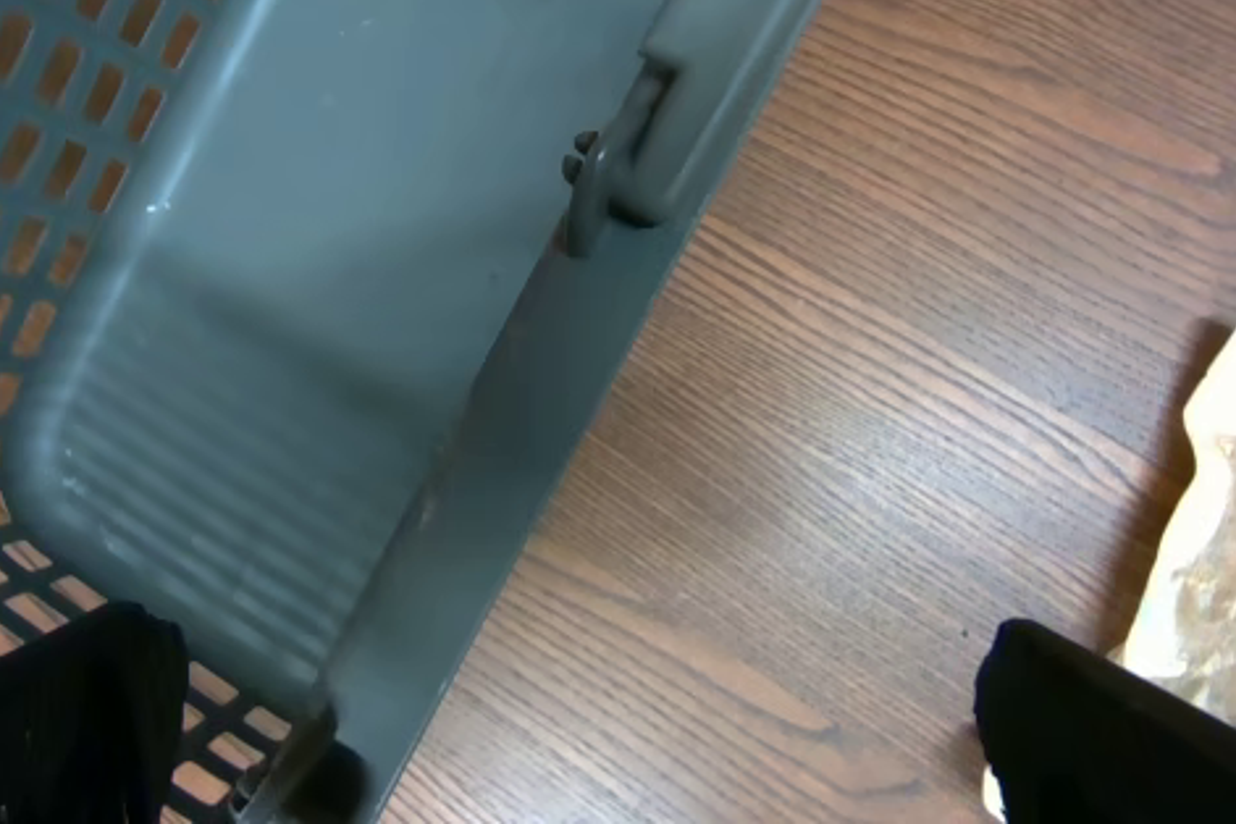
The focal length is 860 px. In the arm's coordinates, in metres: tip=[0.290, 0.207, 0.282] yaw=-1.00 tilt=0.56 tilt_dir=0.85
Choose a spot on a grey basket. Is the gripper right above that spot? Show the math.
Grey basket: at (182, 342)
Going straight down, the gripper lands at: (677, 483)
Offset right in the picture ≈ -0.228 m
Offset up in the picture ≈ 0.061 m
Picture right, in the arm's axes = (cos(yaw), sin(yaw)) = (cos(-1.00), sin(-1.00)) = (0.540, -0.841)
Picture up, in the arm's axes = (-sin(yaw), cos(yaw)) = (0.841, 0.540)
Move = offset right * picture right + offset up * picture up = -0.228 * (0.540, -0.841) + 0.061 * (0.841, 0.540) = (-0.072, 0.225) m
Goal = tip + move = (0.290, 0.207) + (-0.072, 0.225) = (0.218, 0.432) m
Distance to move = sqrt((-0.072)^2 + 0.225^2) = 0.236 m
Lined up (within 0.02 m)? 0.236 >= 0.02, so no
